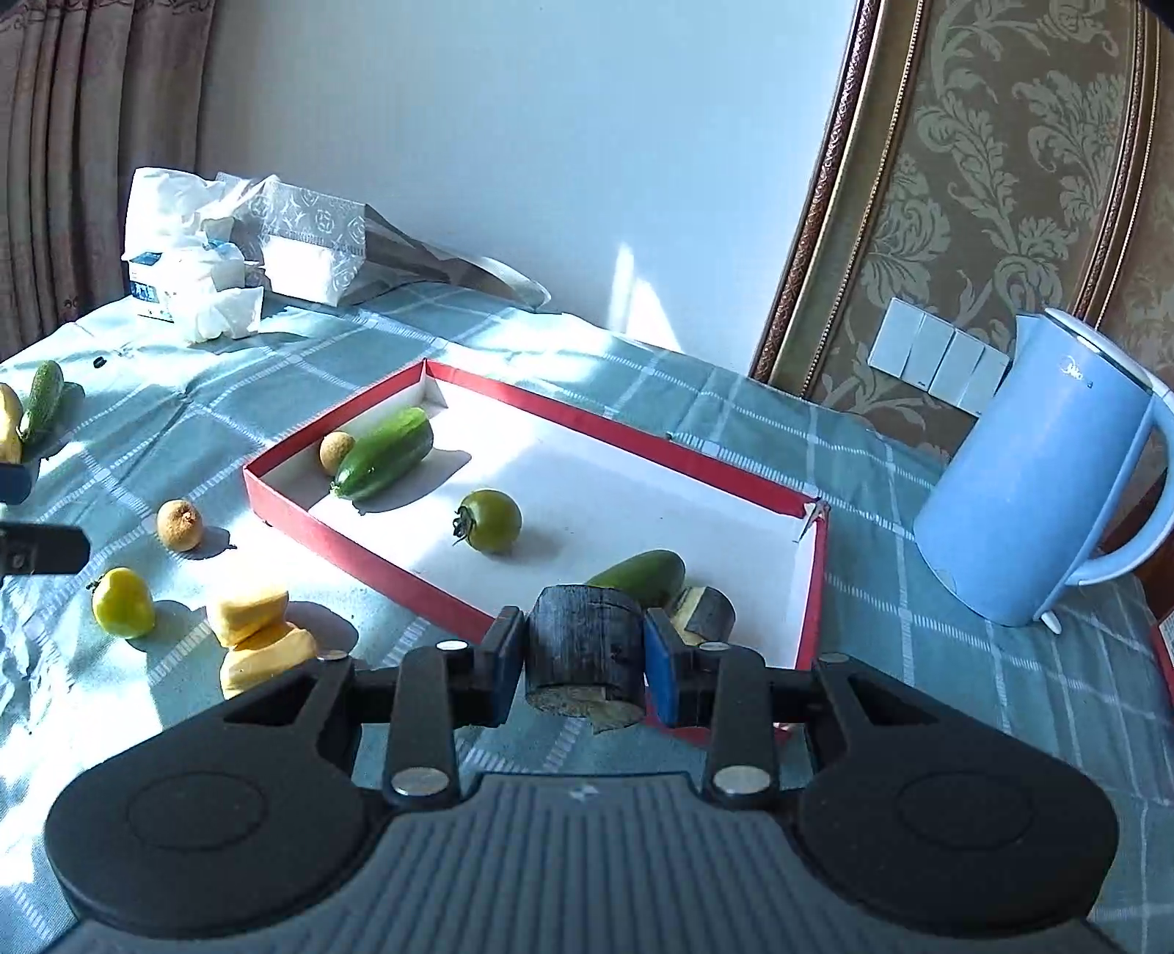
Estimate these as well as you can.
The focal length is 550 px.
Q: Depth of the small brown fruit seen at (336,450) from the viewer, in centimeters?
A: That's 31.0 cm.
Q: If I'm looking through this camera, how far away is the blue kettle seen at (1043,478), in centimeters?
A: Around 29.2 cm.
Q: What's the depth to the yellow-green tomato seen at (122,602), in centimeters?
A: About 18.8 cm from the camera.
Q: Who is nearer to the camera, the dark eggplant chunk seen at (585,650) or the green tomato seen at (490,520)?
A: The dark eggplant chunk is the nearer one.
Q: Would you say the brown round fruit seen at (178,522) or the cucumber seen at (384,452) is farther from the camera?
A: It would be the cucumber.
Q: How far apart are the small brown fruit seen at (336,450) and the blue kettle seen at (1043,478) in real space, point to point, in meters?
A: Estimated: 0.481 m.
